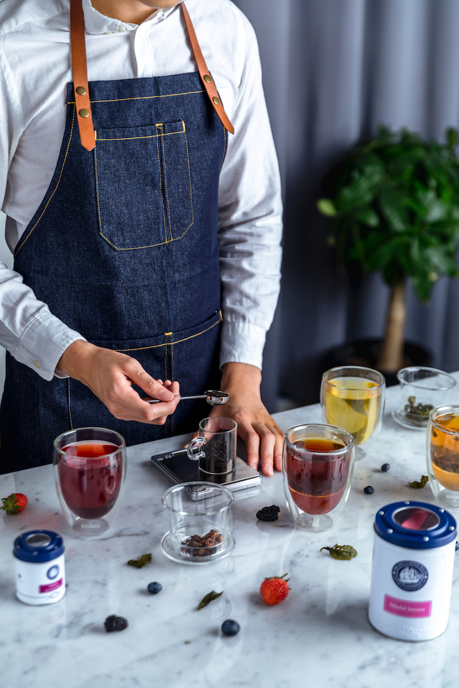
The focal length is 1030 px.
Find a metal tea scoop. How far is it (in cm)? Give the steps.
Location: (206, 395)
Endpoints: (142, 399), (228, 396)
Size in pixels = √((228 − 142)² + (399 − 396)²) = 86 px
Real size ≈ 11.5 cm
Depth = focal length × real size / size in pixels = 1030 × 11.5 / 86 = 137.7 cm
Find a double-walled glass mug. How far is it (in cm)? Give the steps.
Location: (89, 477)
Endpoints: (89, 427), (89, 536)
Size in pixels = 536 − 427 = 109 px
Real size ≈ 12.0 cm
Depth = focal length × real size / size in pixels = 1030 × 12.0 / 109 = 113.4 cm
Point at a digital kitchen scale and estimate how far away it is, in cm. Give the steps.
Location: (193, 471)
Endpoints: (151, 460), (260, 481)
Size in pixels = √((260 − 151)² + (481 − 460)²) = 111 px
Real size ≈ 13.5 cm
Depth = focal length × real size / size in pixels = 1030 × 13.5 / 111 = 125.3 cm
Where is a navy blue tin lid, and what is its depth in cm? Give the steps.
Location: (38, 546)
Endpoints: (14, 548), (63, 543)
Size in pixels = √((63 − 14)² + (548 − 543)²) = 49 px
Real size ≈ 5.0 cm
Depth = focal length × real size / size in pixels = 1030 × 5.0 / 49 = 105.1 cm
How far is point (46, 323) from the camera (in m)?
1.355
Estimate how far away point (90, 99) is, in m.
1.385
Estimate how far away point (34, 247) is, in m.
1.425
